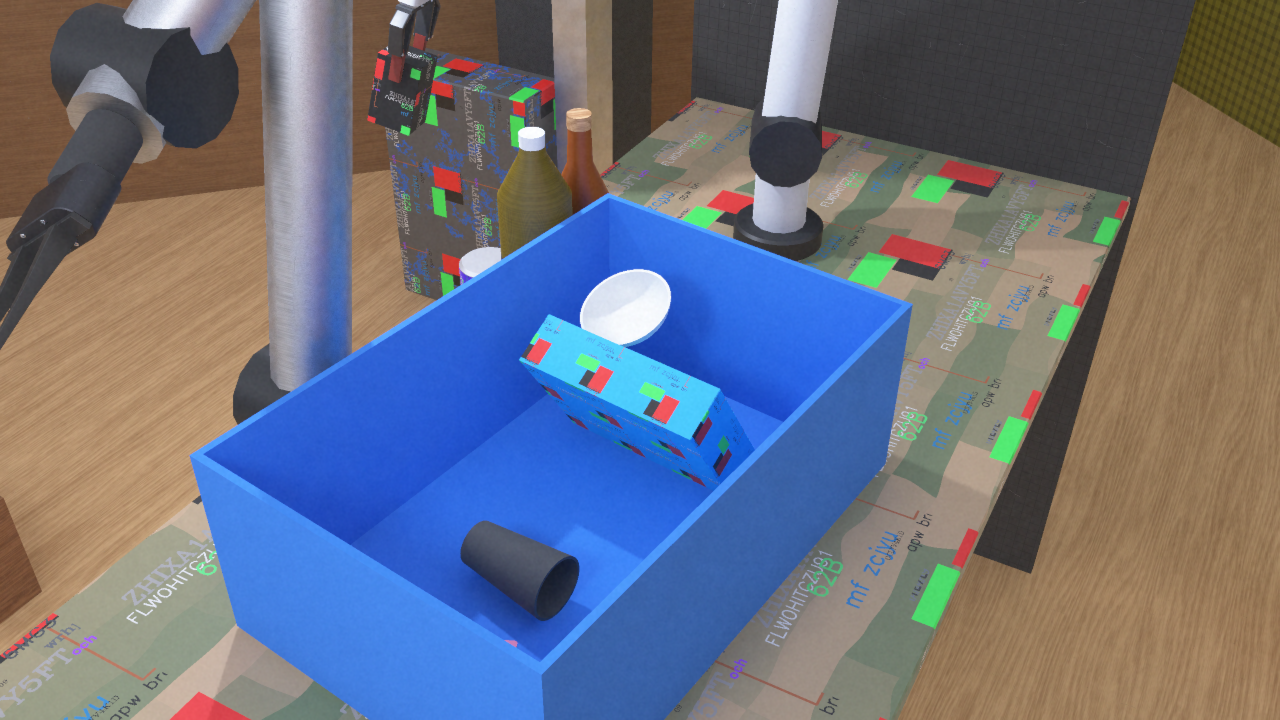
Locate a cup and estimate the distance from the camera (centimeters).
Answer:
(521, 568), 115.6 centimeters

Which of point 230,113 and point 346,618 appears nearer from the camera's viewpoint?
point 346,618

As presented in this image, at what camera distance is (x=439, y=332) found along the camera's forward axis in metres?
1.258

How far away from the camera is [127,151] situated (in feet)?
3.369

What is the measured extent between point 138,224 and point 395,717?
2835mm

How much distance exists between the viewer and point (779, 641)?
3.840ft

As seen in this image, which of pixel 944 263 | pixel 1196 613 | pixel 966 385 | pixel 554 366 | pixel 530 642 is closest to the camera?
pixel 530 642

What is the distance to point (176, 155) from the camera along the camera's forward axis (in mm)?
3563

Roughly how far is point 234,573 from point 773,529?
507 millimetres

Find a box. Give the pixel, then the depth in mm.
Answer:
[638,402], 1221 mm

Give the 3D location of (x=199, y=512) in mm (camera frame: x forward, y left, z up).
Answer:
(1309, 480, -166)

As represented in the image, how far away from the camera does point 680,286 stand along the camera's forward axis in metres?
1.430

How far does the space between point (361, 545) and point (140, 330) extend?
6.785 ft

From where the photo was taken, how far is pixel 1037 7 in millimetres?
1827

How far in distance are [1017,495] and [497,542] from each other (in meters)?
1.435

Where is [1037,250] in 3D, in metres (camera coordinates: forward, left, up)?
(1.773, -0.587, 0.162)

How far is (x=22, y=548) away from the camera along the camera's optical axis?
2.266m

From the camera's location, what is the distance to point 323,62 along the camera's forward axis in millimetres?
1087

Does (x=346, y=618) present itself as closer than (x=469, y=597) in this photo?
Yes
